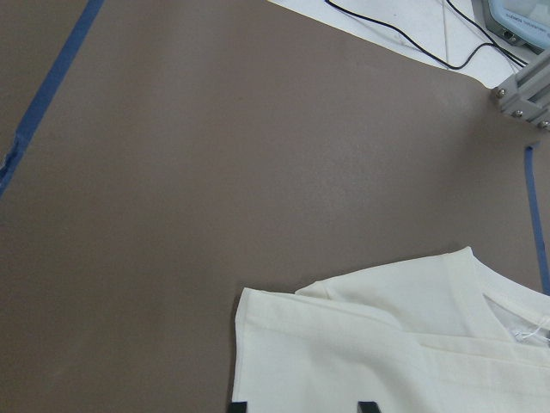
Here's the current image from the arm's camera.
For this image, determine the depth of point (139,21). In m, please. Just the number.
0.301
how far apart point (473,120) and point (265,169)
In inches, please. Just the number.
8.8
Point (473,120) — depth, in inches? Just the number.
15.0
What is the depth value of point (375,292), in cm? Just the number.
27.3
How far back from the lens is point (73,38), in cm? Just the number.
27.7
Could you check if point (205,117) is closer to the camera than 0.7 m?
Yes
